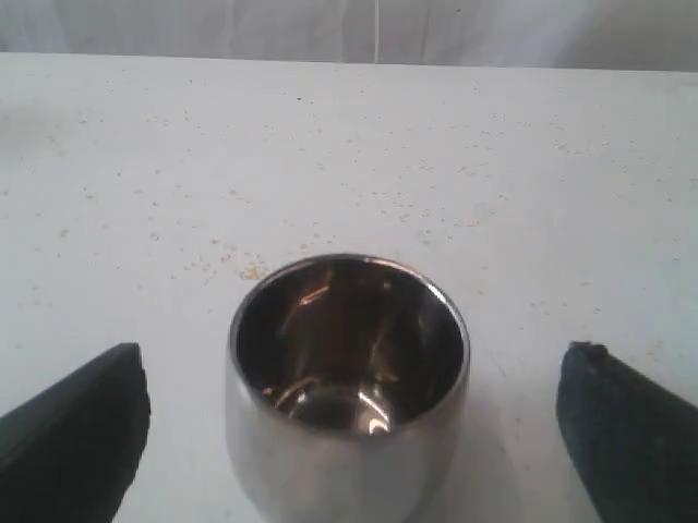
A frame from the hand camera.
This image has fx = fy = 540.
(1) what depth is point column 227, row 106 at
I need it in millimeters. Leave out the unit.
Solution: 432
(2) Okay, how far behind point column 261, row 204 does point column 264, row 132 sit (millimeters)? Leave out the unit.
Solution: 70
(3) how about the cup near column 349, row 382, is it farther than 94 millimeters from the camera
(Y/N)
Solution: Y
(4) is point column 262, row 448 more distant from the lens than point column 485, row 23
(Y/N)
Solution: N
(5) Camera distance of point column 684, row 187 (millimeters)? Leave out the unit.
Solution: 356
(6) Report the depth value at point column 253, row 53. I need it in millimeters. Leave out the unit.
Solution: 560
